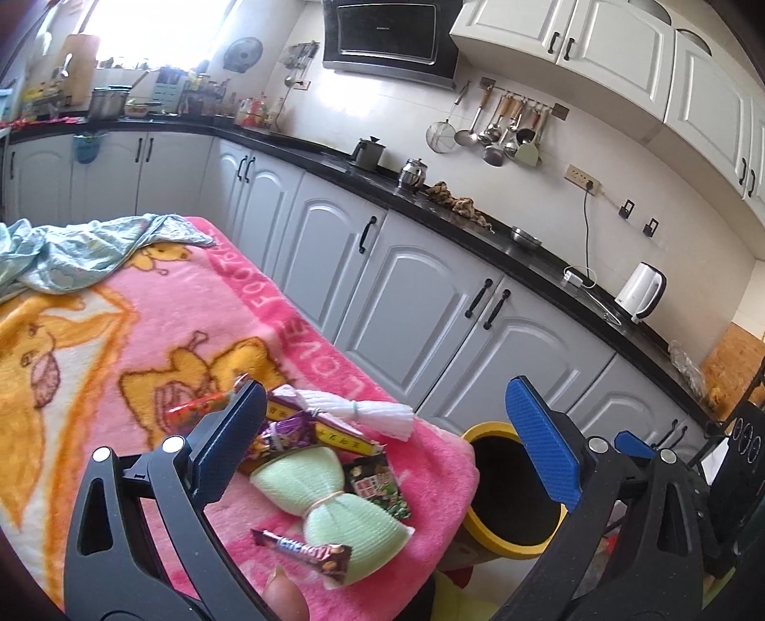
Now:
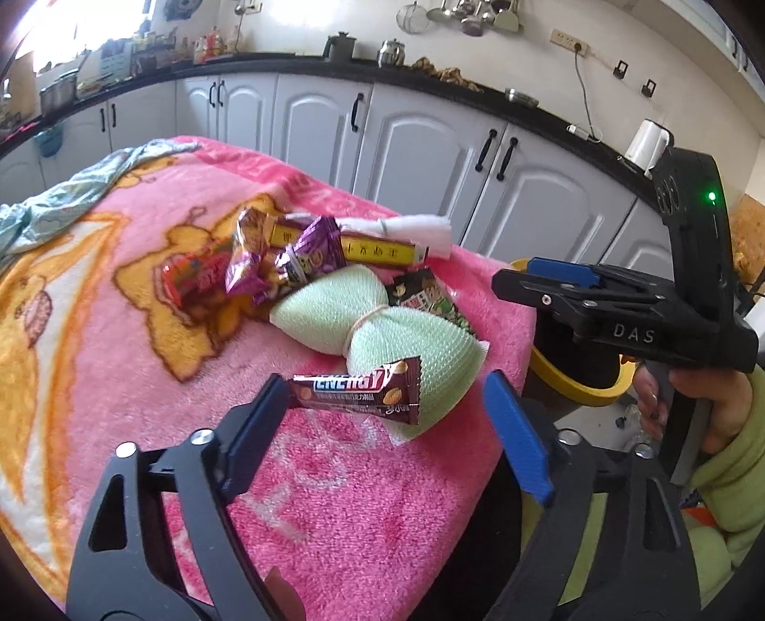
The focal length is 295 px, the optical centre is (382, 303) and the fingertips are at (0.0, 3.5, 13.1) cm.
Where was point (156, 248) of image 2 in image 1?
[159, 366]
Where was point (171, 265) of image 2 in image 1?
[172, 395]
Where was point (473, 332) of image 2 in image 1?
[407, 514]
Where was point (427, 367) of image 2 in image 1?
[360, 546]
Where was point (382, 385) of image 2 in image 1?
[323, 557]
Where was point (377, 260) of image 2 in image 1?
[342, 447]
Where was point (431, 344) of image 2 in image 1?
[367, 529]
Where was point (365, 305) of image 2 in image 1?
[323, 491]
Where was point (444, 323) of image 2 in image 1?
[381, 513]
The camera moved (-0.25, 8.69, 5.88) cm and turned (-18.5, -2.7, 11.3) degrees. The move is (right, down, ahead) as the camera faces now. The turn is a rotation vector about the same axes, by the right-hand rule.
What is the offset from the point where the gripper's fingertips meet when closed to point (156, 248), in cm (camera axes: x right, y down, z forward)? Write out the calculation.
Match in image 1: (159, 366)
Lens distortion: too large to triangulate
Depth by eye ≈ 23.0 cm
Right of the camera ≈ -22.9 cm
Down from the camera ≈ -5.6 cm
Offset = (right, down, depth) - fingertips = (-22.9, -5.6, 23.0) - (0.0, 3.5, 13.1) = (-22.9, -9.1, 9.9) cm
Between the fingers? no
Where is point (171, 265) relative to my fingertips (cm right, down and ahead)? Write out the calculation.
Match in image 1: (172, 395)
Lens distortion: too large to triangulate
Depth by eye ≈ 17.8 cm
Right of the camera ≈ -15.8 cm
Down from the camera ≈ -2.8 cm
Offset = (right, down, depth) - fingertips = (-15.8, -2.8, 17.8) - (0.0, 3.5, 13.1) = (-15.8, -6.3, 4.7) cm
Between the fingers? no
